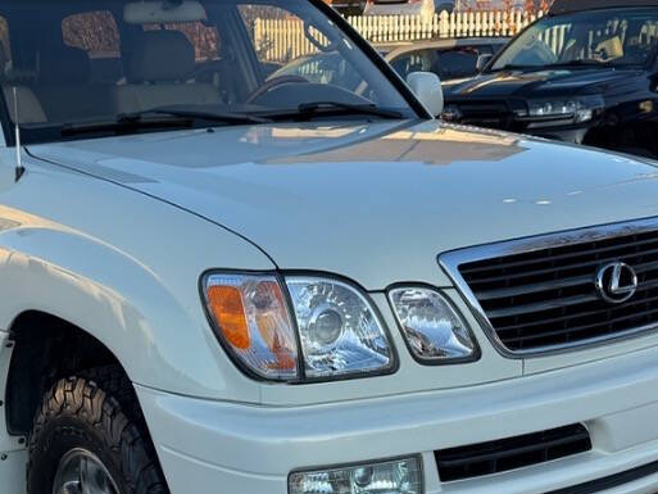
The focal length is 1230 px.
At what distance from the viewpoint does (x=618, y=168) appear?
341cm

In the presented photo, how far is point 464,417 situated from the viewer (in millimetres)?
2646

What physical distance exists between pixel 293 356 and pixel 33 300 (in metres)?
0.81

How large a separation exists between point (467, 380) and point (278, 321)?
1.46 ft

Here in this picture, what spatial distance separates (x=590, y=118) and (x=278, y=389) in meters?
6.52

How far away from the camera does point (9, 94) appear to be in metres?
3.58

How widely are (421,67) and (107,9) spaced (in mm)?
10041

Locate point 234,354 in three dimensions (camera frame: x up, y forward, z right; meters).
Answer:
(-0.23, 2.59, -0.20)

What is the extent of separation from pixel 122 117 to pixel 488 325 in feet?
4.86

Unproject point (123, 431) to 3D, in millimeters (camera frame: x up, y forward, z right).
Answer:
(-427, 2814, -475)

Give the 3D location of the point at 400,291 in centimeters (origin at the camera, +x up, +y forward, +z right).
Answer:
(-10, 270, 16)

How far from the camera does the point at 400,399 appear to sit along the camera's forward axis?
265 centimetres

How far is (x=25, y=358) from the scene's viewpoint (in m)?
3.30

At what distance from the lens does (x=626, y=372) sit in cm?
295

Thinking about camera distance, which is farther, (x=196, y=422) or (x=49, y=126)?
(x=49, y=126)

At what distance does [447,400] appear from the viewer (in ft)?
8.77

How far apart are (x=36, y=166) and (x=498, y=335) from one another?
4.42ft

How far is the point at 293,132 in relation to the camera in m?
3.75

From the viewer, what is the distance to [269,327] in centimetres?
261
